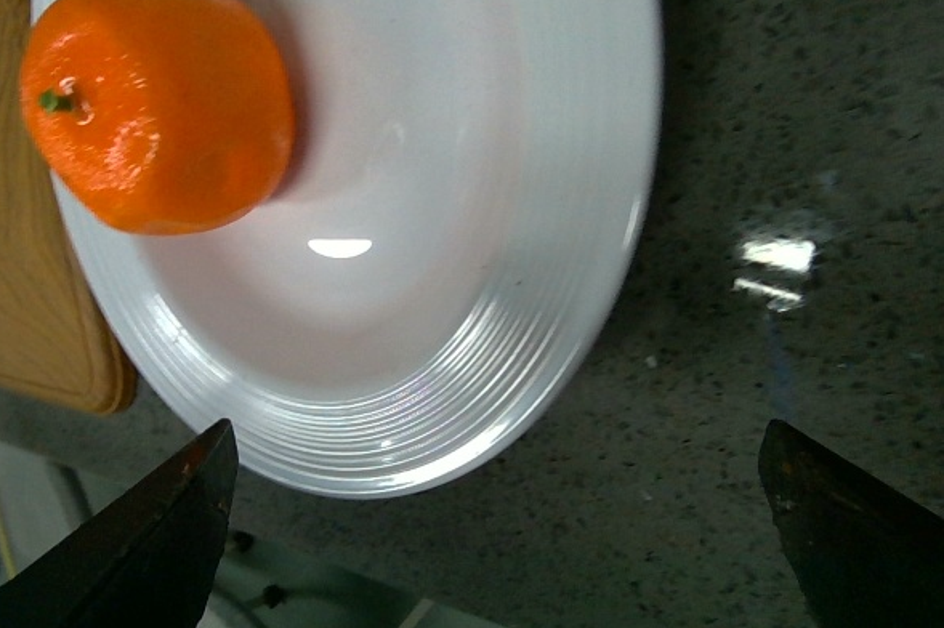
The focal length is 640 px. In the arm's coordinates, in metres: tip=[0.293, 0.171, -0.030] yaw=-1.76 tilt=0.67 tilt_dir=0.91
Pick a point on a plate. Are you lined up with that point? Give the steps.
Plate: at (396, 313)
Where the gripper would land if lowered vertically: (583, 365)
Error right in the image ≈ -0.065 m
Error up in the image ≈ -0.004 m
Image right, in the arm's axes = (cos(yaw), sin(yaw)) = (cos(-1.76), sin(-1.76)) = (-0.188, -0.982)
Image up, in the arm's axes = (-sin(yaw), cos(yaw)) = (0.982, -0.188)
Move = error right × image right + error up × image up = -0.065 × (-0.188, -0.982) + (-0.004) × (0.982, -0.188) = (0.008, 0.065) m
New position = tip + move = (0.293, 0.171) + (0.008, 0.065) = (0.301, 0.236) m
Length of the move = √(0.008² + 0.065²) = 0.065 m
Lined up (within 0.02 m)? 0.065 ≥ 0.02, so no
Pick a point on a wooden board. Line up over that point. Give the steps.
Wooden board: at (8, 316)
Where the gripper would land if lowered vertically: (583, 365)
Error right in the image ≈ -0.324 m
Error up in the image ≈ -0.051 m, after correcting for the viewing angle (in raw pixels, the point is above the landing spot)
Image right, in the arm's axes = (cos(yaw), sin(yaw)) = (cos(-1.76), sin(-1.76)) = (-0.188, -0.982)
Image up, in the arm's axes = (-sin(yaw), cos(yaw)) = (0.982, -0.188)
Move = error right × image right + error up × image up = -0.324 × (-0.188, -0.982) + (-0.051) × (0.982, -0.188) = (0.011, 0.328) m
New position = tip + move = (0.293, 0.171) + (0.011, 0.328) = (0.304, 0.499) m
Length of the move = √(0.011² + 0.328²) = 0.328 m
Lined up before the move (within 0.02 m)? 0.328 ≥ 0.02, so no
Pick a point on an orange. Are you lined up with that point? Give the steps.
Orange: at (154, 84)
Where the gripper would land if lowered vertically: (583, 365)
Error right in the image ≈ -0.103 m
Error up in the image ≈ 0.057 m
Image right, in the arm's axes = (cos(yaw), sin(yaw)) = (cos(-1.76), sin(-1.76)) = (-0.188, -0.982)
Image up, in the arm's axes = (-sin(yaw), cos(yaw)) = (0.982, -0.188)
Move = error right × image right + error up × image up = -0.103 × (-0.188, -0.982) + 0.057 × (0.982, -0.188) = (0.075, 0.090) m
New position = tip + move = (0.293, 0.171) + (0.075, 0.090) = (0.368, 0.261) m
Length of the move = √(0.075² + 0.090²) = 0.117 m
Lined up (within 0.02 m)? 0.117 ≥ 0.02, so no
